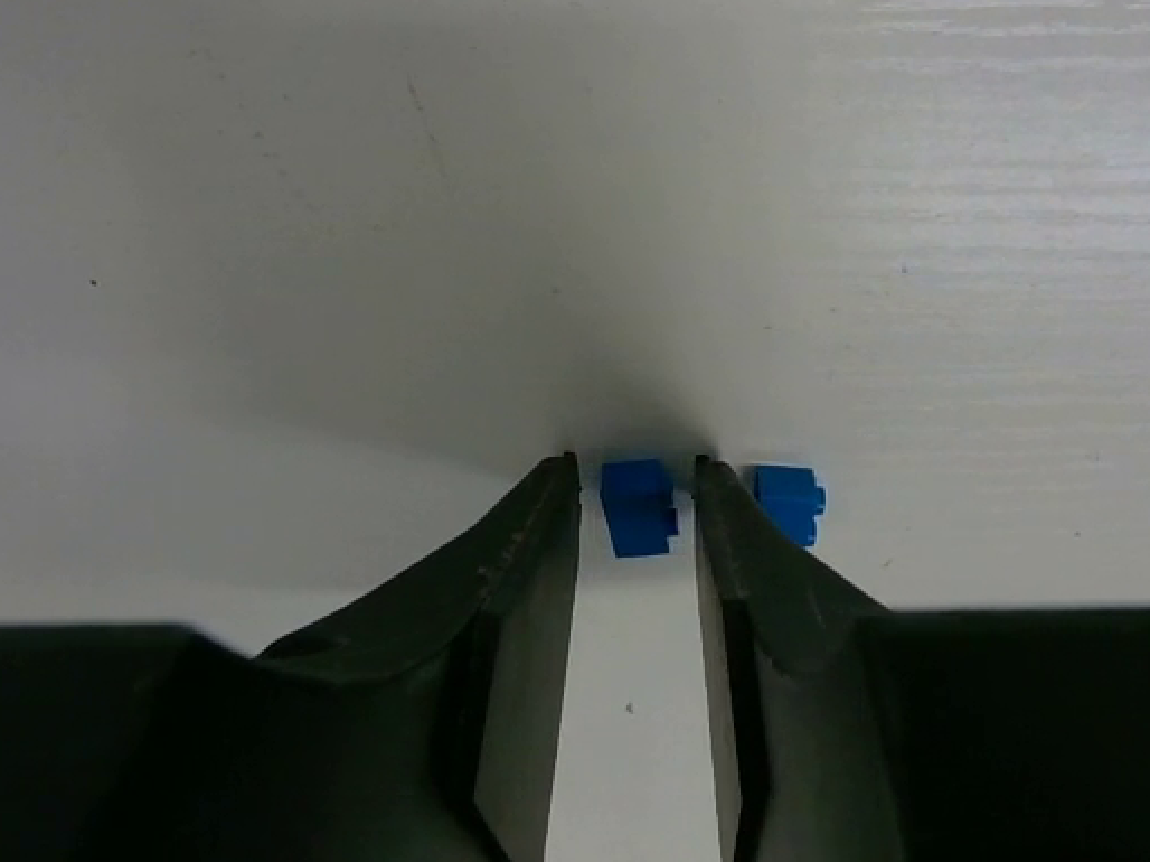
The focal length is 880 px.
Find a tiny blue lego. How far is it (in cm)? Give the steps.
Location: (636, 489)
Endpoints: (605, 512), (671, 504)
Apparent size = √((671 - 605)² + (512 - 504)²) = 66 px
Real size ≈ 1.1 cm
Distance = focal length · real size / apparent size = 880 · 1.1 / 66 = 14.7 cm
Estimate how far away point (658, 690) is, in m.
0.188
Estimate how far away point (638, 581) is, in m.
0.166
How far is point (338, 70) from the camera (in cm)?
10.9
